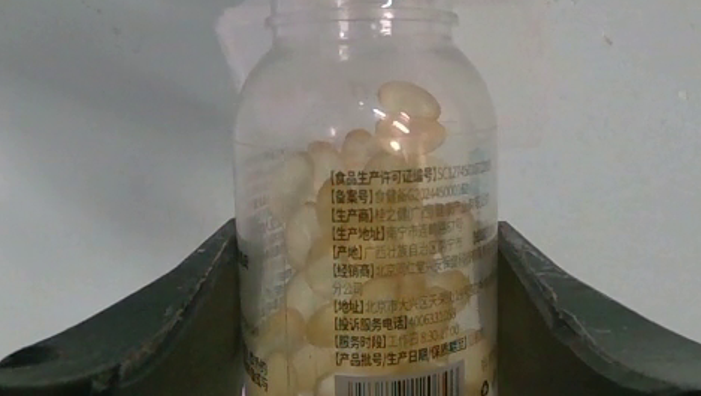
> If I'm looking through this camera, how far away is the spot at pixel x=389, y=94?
10.7 cm
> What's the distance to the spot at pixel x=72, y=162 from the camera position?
36.2 cm
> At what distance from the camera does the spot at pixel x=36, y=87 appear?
36.4 cm
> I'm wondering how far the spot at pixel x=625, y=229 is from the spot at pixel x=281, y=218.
17.4 cm
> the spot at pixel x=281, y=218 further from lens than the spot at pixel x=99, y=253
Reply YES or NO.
NO
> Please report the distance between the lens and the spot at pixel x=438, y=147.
10.7 cm
